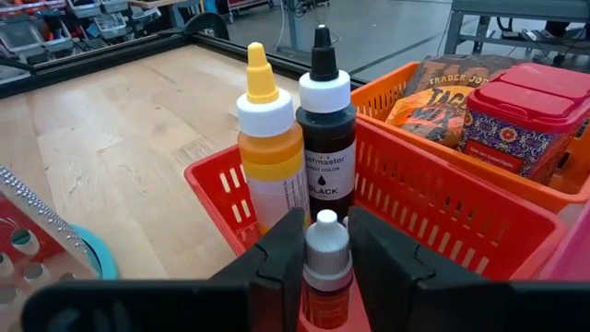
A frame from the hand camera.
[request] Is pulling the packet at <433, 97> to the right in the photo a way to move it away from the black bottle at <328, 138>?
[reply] yes
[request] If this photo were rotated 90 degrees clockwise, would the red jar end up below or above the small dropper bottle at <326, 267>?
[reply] below
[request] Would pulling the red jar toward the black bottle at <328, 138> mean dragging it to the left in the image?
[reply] yes
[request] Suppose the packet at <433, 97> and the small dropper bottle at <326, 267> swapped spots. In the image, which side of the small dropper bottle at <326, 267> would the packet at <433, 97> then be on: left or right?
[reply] left
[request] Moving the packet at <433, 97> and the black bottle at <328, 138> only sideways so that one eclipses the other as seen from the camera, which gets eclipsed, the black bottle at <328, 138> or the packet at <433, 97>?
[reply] the packet
